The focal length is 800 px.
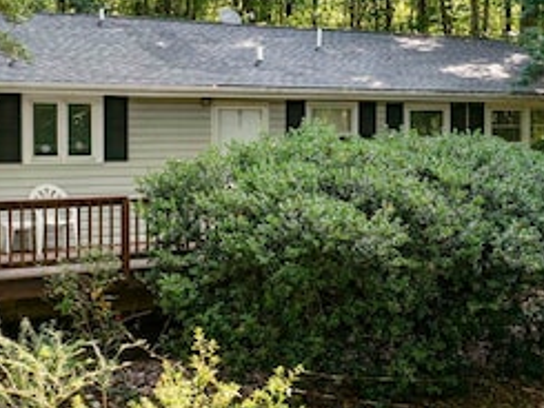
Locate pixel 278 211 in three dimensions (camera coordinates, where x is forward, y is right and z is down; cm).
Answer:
(669, 6, 6)

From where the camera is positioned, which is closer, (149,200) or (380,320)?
(380,320)

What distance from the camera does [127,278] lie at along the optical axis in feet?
29.1

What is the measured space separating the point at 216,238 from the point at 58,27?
7814 millimetres

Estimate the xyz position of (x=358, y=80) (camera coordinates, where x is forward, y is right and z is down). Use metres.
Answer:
(14.04, 1.54, -2.19)

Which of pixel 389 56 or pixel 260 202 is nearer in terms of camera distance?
pixel 260 202

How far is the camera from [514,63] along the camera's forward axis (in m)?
17.1

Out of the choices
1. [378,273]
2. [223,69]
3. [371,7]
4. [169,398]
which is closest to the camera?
[169,398]

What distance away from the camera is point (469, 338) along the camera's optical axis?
7107 mm

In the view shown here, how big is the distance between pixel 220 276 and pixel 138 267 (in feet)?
7.84

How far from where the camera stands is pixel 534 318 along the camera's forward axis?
7530 millimetres

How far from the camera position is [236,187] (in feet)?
23.9

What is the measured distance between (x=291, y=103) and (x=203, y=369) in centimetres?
991

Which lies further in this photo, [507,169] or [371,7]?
[371,7]

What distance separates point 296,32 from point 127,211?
8.68 meters

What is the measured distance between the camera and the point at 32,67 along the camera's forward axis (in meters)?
11.4

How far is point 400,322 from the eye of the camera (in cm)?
660

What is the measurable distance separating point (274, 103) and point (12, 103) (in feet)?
14.2

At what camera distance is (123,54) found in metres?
12.9

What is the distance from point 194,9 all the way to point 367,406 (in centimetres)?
2061

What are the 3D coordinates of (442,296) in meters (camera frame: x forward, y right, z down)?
(6.86, 1.48, 0.79)

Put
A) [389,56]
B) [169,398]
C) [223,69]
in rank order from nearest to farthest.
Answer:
[169,398]
[223,69]
[389,56]

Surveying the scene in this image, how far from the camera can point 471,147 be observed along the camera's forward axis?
817cm
